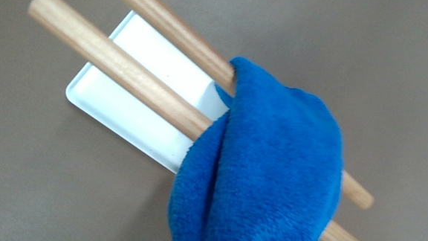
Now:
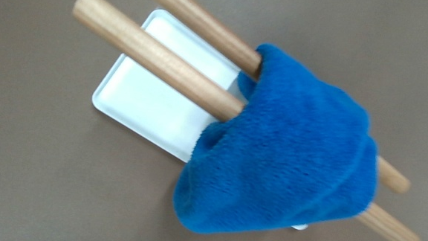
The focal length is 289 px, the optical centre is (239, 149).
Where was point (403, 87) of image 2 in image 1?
[385, 101]
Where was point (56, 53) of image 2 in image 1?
[31, 42]
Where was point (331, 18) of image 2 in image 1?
[318, 28]
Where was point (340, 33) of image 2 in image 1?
[326, 43]
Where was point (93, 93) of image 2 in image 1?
[67, 85]
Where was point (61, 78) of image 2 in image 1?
[35, 68]
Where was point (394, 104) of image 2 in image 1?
[374, 117]
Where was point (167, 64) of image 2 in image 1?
[125, 71]
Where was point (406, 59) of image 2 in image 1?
[390, 73]
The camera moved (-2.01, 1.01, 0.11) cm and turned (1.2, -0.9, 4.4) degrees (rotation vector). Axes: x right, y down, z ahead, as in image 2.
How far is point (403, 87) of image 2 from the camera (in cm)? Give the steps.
In image 1: (385, 101)
Lens distortion: small
With the camera's turn undone = (385, 101) rotated by (-1.2, 0.9, -4.4) degrees = (386, 96)
Parallax in x = 386 - 403 = -17 px
Pixels from centre = 386 - 239 = 147 px
Depth = (focal length · move right - pixels from centre · move ahead) / parallax = (289 · (-2.01) - 147 · 0.11) / (-17) = (-580.89 - 16.17) / (-17) = -597.06 / (-17) = 35.1 cm
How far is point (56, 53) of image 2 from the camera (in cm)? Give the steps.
In image 1: (31, 42)
Lens distortion: small
With the camera's turn undone = (31, 42) rotated by (-1.2, 0.9, -4.4) degrees = (32, 66)
Parallax in x = 32 - 56 = -24 px
Pixels from centre = 32 - 239 = -207 px
Depth = (focal length · move right - pixels from centre · move ahead) / parallax = (289 · (-2.01) - (-207) · 0.11) / (-24) = (-580.89 - (-22.77)) / (-24) = -558.12 / (-24) = 23.3 cm
